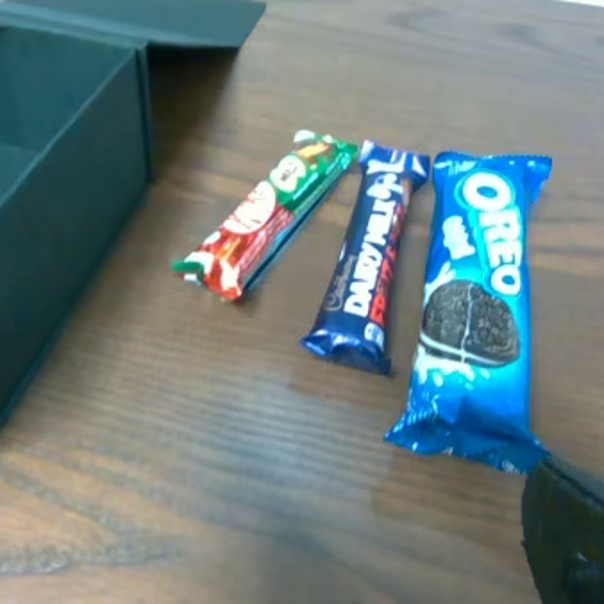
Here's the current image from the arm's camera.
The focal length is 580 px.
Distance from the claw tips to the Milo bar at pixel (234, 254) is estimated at 6.9 in.
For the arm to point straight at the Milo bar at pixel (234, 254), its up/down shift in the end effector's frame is 0.9 in down.
